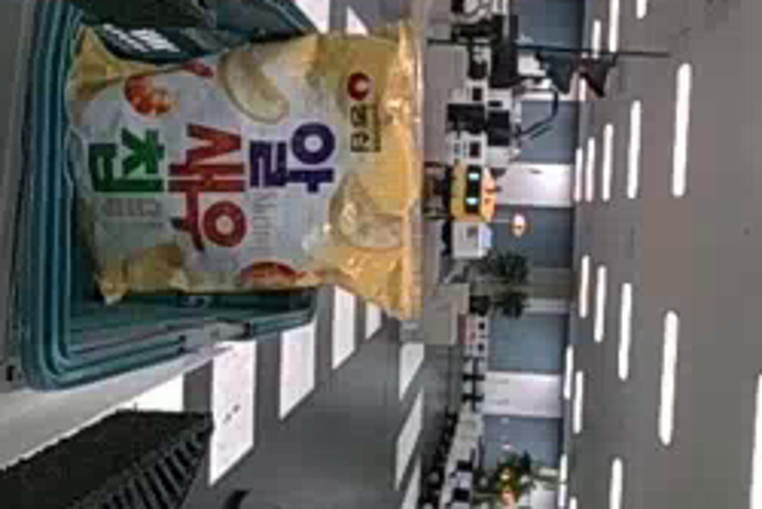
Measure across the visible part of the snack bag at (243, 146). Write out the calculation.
Real span ~ 15.0 cm
Edges: (243, 51), (245, 289)
Apparent span = sqrt((245 - 243)**2 + (289 - 51)**2) = 238 px
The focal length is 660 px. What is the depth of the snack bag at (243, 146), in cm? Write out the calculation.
Distance = focal length * real span / apparent span = 660 * 15.0 / 238 = 41.6 cm
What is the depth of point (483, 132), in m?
9.218
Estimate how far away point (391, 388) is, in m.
6.264
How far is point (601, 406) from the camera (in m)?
9.859
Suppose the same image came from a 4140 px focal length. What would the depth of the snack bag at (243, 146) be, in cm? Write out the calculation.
Distance = focal length * real span / apparent span = 4140 * 15.0 / 238 = 260.9 cm
